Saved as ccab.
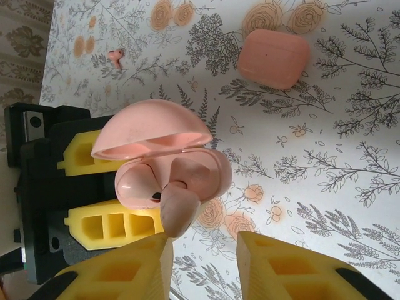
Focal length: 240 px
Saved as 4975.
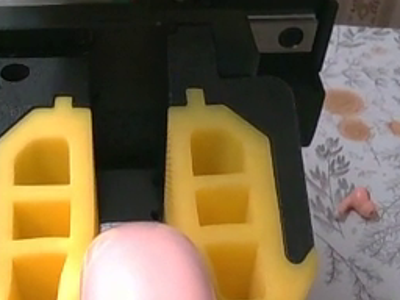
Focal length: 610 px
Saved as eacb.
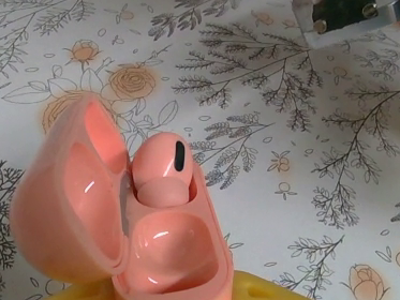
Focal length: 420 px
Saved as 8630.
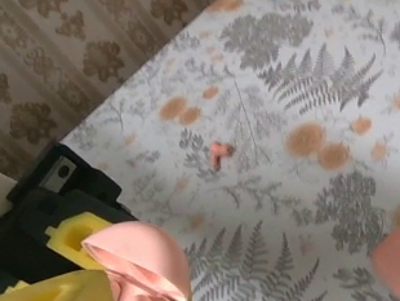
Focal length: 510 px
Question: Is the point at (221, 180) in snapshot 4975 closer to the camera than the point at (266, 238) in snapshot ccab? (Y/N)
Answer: N

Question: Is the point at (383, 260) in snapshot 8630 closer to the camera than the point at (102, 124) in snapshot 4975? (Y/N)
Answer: N

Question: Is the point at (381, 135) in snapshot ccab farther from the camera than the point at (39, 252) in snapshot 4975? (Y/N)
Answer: Y

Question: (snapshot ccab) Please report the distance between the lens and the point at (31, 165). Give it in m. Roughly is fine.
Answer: roughly 0.13 m

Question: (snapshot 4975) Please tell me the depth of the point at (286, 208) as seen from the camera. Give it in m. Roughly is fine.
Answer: roughly 0.12 m

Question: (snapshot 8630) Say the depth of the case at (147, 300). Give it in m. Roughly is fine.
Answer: roughly 0.18 m

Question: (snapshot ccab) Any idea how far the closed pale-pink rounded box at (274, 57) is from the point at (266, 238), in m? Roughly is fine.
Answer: roughly 0.17 m

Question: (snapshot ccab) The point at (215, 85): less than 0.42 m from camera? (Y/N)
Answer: Y

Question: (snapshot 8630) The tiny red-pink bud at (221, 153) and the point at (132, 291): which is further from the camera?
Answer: the tiny red-pink bud at (221, 153)

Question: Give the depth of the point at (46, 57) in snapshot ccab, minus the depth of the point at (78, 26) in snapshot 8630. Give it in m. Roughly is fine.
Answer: -0.25 m

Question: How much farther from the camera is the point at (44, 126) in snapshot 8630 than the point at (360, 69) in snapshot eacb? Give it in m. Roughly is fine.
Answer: 0.52 m

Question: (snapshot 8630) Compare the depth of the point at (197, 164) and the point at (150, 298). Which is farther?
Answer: the point at (197, 164)

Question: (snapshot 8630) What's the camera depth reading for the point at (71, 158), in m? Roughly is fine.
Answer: roughly 0.26 m

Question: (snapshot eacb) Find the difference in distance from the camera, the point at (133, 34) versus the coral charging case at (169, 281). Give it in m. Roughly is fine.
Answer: roughly 0.20 m

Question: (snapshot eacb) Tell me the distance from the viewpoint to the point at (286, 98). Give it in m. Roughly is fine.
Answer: roughly 0.26 m

